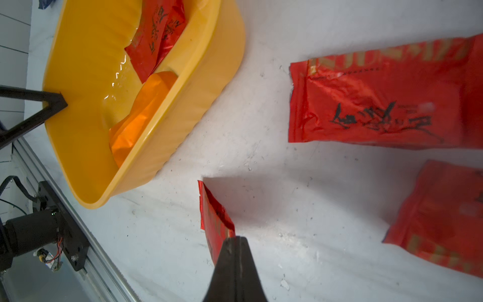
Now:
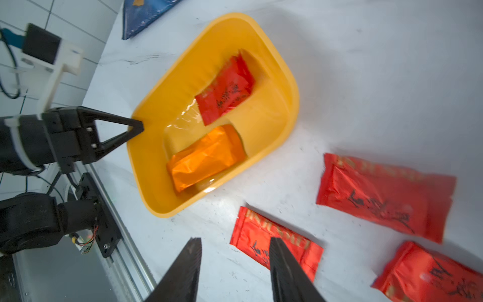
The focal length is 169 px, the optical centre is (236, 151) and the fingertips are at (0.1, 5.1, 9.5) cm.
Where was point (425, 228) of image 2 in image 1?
[461, 129]
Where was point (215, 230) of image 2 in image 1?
[180, 213]
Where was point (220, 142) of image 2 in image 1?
[157, 95]
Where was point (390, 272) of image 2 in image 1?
[408, 216]
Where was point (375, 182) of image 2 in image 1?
[370, 79]
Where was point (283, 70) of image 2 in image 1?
out of view
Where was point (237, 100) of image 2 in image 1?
[171, 32]
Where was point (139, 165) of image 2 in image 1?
[66, 152]
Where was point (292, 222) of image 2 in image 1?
[265, 179]
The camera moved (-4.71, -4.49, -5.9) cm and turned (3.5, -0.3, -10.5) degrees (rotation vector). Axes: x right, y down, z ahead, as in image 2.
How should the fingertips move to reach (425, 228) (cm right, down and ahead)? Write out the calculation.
Same point in image 1: (461, 129)
Lens distortion: small, but non-square pixels can throw off triangulation
Depth by eye ~ 14.5 cm
Right of the camera ~ 16.2 cm
Down from the camera ~ 6.2 cm
Offset = (right, down, depth) - fingertips = (16.2, 6.2, 14.5) - (0.1, 5.1, 9.5) = (16.1, 1.1, 5.0) cm
Between the fingers? no
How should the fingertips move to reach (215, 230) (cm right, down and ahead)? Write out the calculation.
Same point in image 1: (180, 213)
Lens distortion: small
Corrected for the turn = (180, 213) rotated by (-3.5, 0.3, 10.5) degrees = (168, 213)
Shift in x = 168 - 215 = -47 px
Pixels from centre = 168 - 236 = -68 px
Depth = (focal length * move right - pixels from centre * move ahead) / shift = (169 * (-4.71) - (-68) * (-5.9)) / (-47) = (-795.99 - 401.2) / (-47) = -1197.19 / (-47) = 25.5 cm
Right of the camera ~ -3.2 cm
Down from the camera ~ 11.2 cm
Offset = (right, down, depth) - fingertips = (-3.2, 11.2, 25.5) - (0.1, 5.1, 9.5) = (-3.3, 6.1, 16.0) cm
Between the fingers? no
